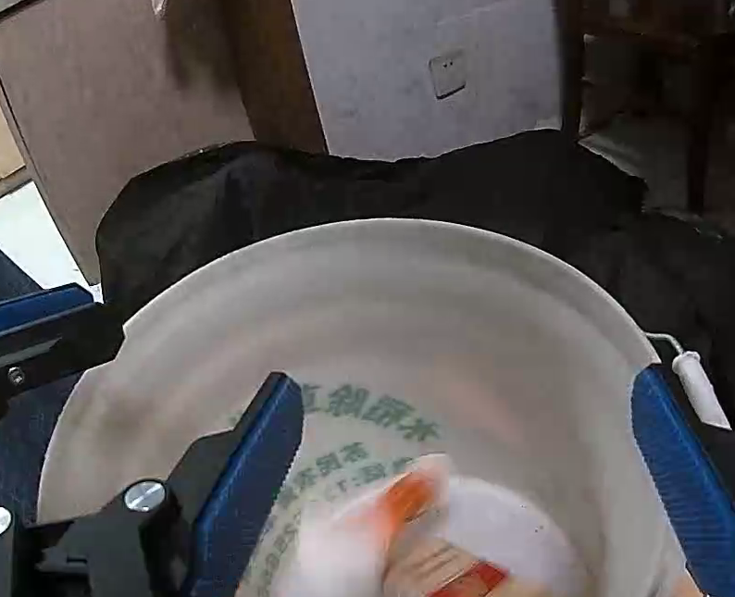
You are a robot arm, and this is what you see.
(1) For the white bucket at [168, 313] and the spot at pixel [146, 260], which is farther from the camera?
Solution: Given the white bucket at [168, 313] and the spot at pixel [146, 260], the farther one from the lens is the spot at pixel [146, 260].
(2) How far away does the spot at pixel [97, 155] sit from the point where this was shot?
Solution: Relative to the camera, the spot at pixel [97, 155] sits at a depth of 1.113m.
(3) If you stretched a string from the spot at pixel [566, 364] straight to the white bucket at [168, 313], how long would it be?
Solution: The vector from the spot at pixel [566, 364] to the white bucket at [168, 313] has a length of 0.187m.
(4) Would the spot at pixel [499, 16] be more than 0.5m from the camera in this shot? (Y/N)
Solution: Y.
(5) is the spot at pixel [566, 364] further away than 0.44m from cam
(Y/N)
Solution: N.
